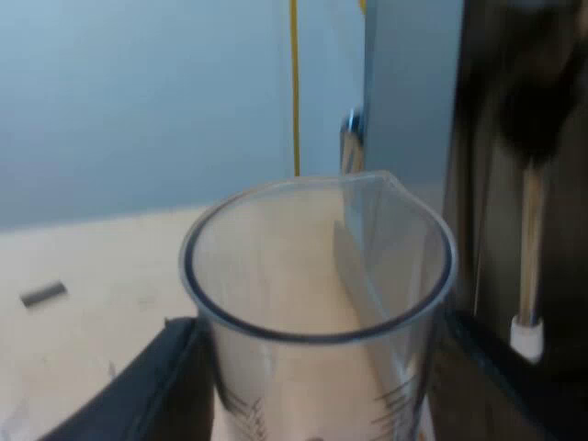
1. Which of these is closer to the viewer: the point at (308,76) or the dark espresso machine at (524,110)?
The dark espresso machine at (524,110).
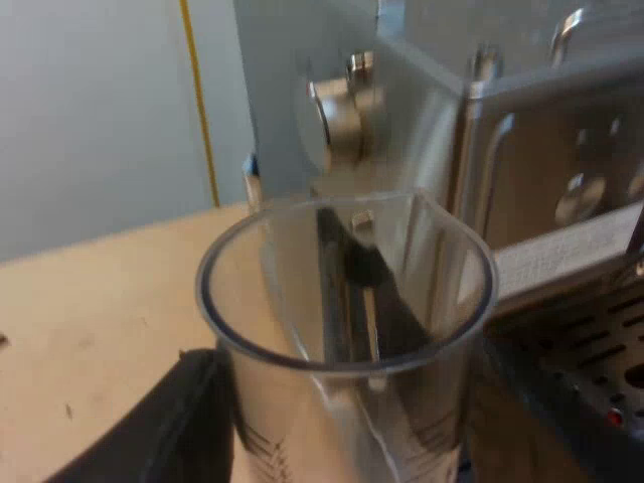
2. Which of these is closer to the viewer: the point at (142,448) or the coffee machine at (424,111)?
The point at (142,448).
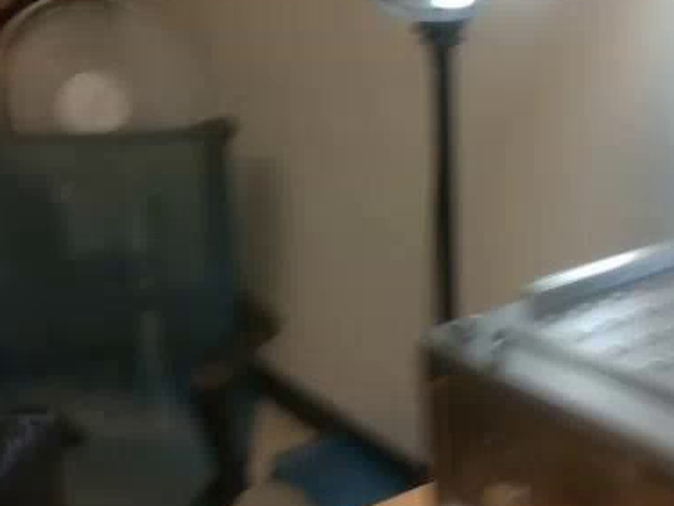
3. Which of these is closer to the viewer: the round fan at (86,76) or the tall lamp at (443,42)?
The tall lamp.
